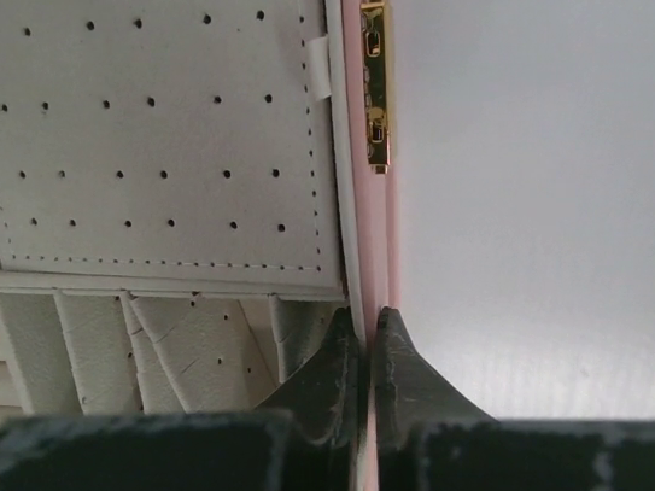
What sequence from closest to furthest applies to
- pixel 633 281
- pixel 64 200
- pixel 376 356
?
pixel 376 356
pixel 64 200
pixel 633 281

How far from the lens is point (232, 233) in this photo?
12.4 centimetres

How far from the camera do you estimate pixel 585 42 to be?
16.0cm

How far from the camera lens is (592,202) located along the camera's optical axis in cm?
17.5

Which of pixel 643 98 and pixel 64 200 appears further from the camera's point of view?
pixel 643 98

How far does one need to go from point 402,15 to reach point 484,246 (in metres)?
0.086

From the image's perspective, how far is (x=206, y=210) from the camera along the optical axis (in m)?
0.123

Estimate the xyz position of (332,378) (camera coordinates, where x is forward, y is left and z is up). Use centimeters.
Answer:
(9.2, -0.1, -2.4)

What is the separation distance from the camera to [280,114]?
113 mm

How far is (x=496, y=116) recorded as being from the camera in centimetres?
17.4

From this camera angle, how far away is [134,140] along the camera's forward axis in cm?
12.1

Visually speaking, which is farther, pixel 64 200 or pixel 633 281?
pixel 633 281

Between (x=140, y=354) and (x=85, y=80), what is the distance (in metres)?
0.072

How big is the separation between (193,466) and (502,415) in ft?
0.680

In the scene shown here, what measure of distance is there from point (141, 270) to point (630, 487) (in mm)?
123

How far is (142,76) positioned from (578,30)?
13.1 centimetres

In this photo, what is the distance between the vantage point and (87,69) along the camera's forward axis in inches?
4.63

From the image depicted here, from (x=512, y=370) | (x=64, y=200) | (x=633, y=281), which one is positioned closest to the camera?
(x=64, y=200)

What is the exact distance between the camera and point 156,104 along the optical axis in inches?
4.62

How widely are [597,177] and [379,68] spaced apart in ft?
0.331

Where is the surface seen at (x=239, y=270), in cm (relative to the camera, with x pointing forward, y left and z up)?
(12.8, 2.1, -0.6)

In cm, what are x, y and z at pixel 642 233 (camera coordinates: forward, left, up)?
(17.5, -11.2, 0.4)

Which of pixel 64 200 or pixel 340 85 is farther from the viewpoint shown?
pixel 64 200
